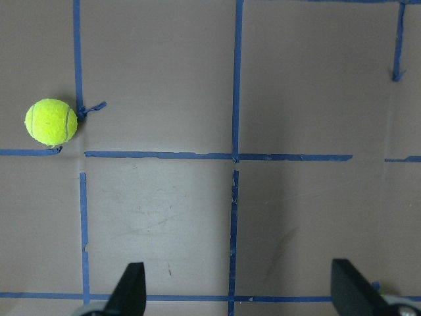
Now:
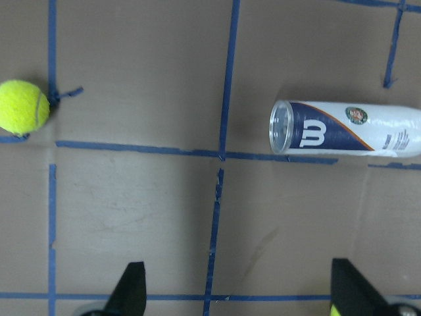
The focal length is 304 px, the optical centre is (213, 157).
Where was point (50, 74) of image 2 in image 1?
[77, 91]
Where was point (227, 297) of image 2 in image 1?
[250, 298]
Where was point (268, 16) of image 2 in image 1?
[271, 24]
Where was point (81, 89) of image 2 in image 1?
[104, 103]
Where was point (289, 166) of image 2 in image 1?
[302, 165]
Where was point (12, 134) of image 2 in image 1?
[47, 147]
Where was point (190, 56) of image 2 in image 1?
[200, 66]
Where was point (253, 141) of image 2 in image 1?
[265, 142]
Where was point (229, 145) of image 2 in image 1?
[241, 147]
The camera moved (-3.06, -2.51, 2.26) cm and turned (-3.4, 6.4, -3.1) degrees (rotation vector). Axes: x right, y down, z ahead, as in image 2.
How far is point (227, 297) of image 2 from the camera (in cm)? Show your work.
In image 1: (250, 298)
Lens distortion: small
With the camera's turn undone = (250, 298) rotated by (3.4, -6.4, 3.1) degrees = (208, 277)
Parallax in y = 277 − 297 = -20 px
Pixels from centre = 277 − 157 = 120 px
Depth = (focal length × move down − pixels from centre × move ahead) ÷ parallax = (304 × (-2.51) − 120 × 2.26) ÷ (-20) = (-763.04 − 271.2) ÷ (-20) = -1034.24 ÷ (-20) = 51.7 cm
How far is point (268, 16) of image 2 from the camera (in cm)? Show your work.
In image 1: (271, 24)
Lens distortion: small
With the camera's turn undone = (271, 24) rotated by (3.4, -6.4, 3.1) degrees = (245, 7)
Parallax in x = 245 − 268 = -23 px
Pixels from centre = 245 − 213 = 32 px
Depth = (focal length × move right − pixels from centre × move ahead) ÷ parallax = (304 × (-3.06) − 32 × 2.26) ÷ (-23) = (-930.24 − 72.32) ÷ (-23) = -1002.56 ÷ (-23) = 43.6 cm
